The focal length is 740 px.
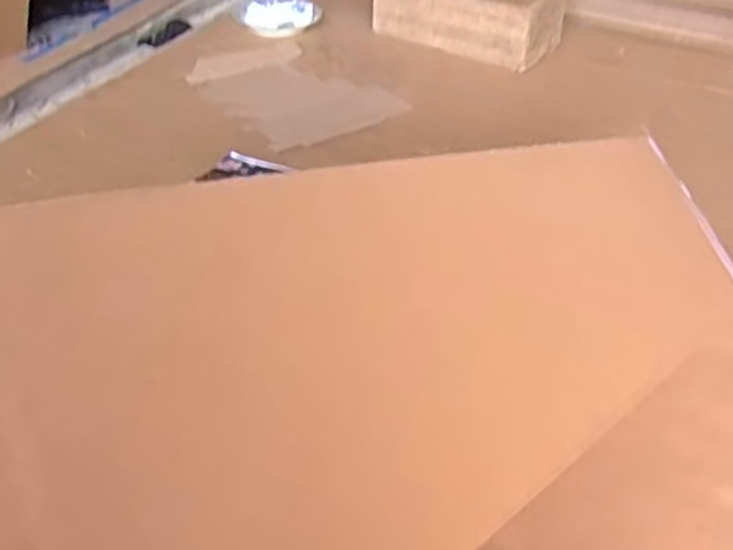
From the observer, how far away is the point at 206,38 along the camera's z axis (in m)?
1.58

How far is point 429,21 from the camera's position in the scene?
1586 millimetres

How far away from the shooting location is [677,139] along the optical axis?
1.30m

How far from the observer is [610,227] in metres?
0.84

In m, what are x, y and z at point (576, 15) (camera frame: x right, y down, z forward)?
(0.517, -0.639, 1.731)

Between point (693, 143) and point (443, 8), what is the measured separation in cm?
60.1

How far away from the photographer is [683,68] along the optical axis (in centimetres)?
160.3

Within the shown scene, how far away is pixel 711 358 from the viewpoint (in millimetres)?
914

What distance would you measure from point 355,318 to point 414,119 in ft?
3.02

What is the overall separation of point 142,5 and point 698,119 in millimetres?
1289

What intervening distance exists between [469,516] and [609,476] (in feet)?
1.15

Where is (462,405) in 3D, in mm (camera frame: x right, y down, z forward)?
(68, 87, 547)

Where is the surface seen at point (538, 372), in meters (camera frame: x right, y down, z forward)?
(0.138, 0.073, 0.613)

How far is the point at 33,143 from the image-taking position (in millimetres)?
1285

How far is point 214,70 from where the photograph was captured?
4.866 feet

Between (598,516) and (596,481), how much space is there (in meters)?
0.04

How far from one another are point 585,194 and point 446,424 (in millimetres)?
398

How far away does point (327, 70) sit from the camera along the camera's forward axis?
151.7 cm
